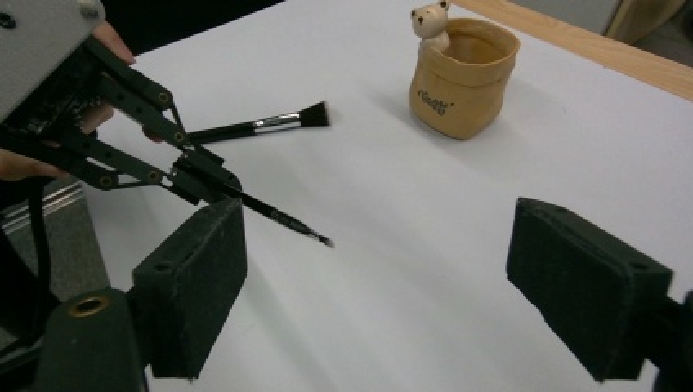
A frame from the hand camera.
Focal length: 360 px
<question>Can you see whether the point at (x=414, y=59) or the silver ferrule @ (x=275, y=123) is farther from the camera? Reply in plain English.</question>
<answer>I'd go with the point at (x=414, y=59).</answer>
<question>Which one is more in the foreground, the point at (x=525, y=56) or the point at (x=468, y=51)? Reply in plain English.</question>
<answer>I'd say the point at (x=468, y=51).</answer>
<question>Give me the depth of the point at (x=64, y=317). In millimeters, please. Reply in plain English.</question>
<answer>It's roughly 58 mm from the lens.</answer>
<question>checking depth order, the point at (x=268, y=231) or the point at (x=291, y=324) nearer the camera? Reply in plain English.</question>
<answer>The closer one is the point at (x=291, y=324).</answer>
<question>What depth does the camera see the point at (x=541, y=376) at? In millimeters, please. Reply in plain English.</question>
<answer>I'd say 201 mm.</answer>
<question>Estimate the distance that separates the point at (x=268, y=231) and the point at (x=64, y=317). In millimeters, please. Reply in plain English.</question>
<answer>approx 220 mm</answer>
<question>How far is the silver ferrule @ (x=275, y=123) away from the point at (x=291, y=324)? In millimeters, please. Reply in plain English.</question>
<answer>Close to 196 mm.</answer>
